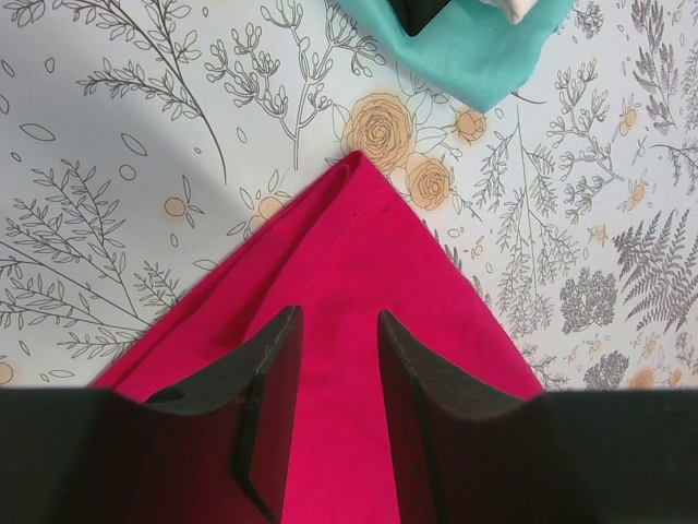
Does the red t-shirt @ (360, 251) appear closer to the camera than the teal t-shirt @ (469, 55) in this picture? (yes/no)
no
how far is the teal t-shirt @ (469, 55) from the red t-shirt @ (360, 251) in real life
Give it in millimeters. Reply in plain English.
A string stretched from the red t-shirt @ (360, 251) to the teal t-shirt @ (469, 55) would measure 102mm.
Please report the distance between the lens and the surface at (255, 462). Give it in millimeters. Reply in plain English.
The photo places the surface at (255, 462) at a depth of 69mm.
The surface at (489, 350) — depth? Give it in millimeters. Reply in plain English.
Looking through the camera, the surface at (489, 350) is about 273mm away.
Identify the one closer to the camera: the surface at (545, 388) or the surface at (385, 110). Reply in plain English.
Looking at the surface at (545, 388) and the surface at (385, 110), the camera sits closer to the surface at (385, 110).
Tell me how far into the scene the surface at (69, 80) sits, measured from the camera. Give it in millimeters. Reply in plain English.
The surface at (69, 80) is at a depth of 154mm.
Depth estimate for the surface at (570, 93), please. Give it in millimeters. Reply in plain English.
The depth of the surface at (570, 93) is 254mm.
